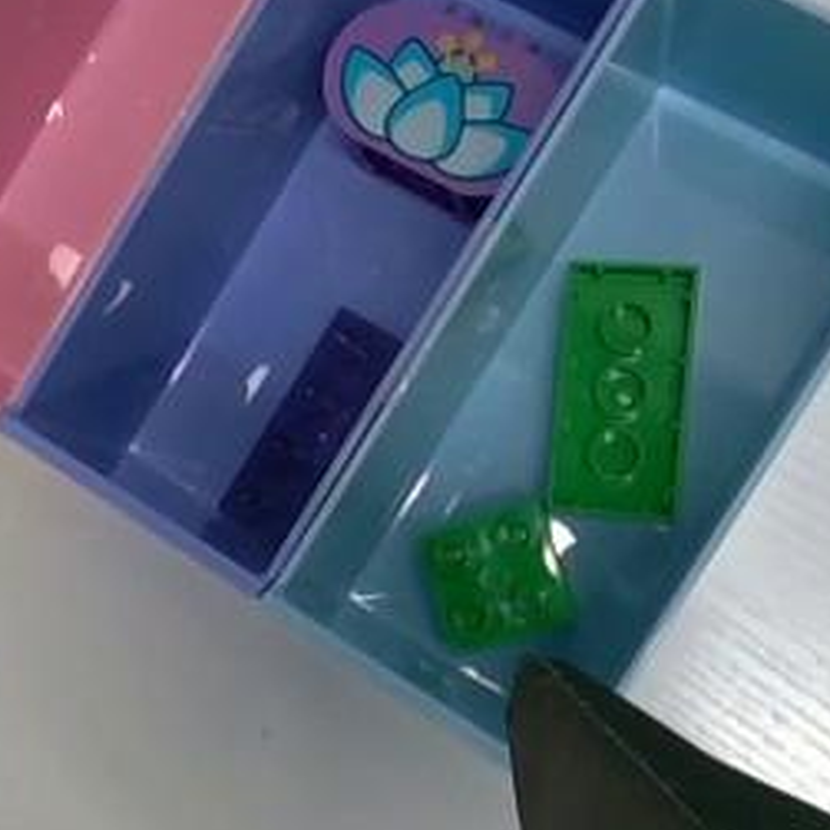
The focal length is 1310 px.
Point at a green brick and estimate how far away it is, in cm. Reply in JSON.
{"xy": [626, 335], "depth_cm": 32.5}
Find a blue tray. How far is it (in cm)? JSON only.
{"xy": [752, 140], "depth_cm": 33.1}
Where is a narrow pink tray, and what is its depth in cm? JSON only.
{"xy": [11, 137], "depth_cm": 37.2}
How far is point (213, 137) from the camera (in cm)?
31.0
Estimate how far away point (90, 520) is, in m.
0.37
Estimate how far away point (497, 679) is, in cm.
33.4
